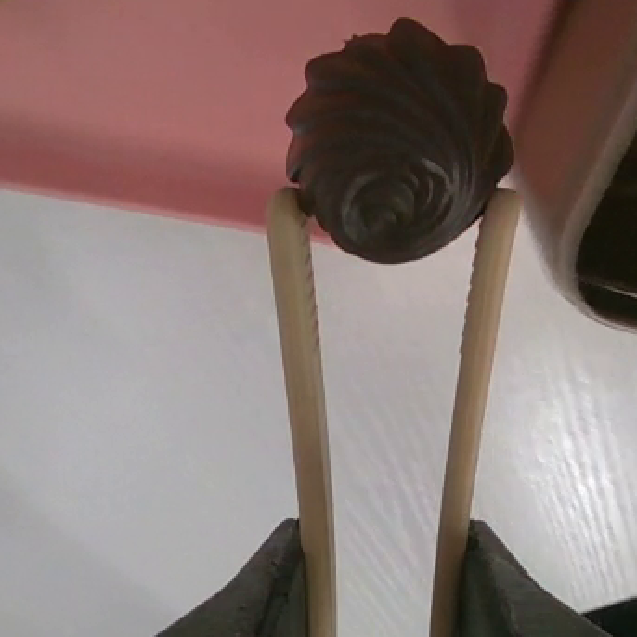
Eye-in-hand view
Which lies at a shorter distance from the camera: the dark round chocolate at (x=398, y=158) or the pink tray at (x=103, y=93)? The dark round chocolate is closest.
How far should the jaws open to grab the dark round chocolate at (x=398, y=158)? Something like 3.0 cm.
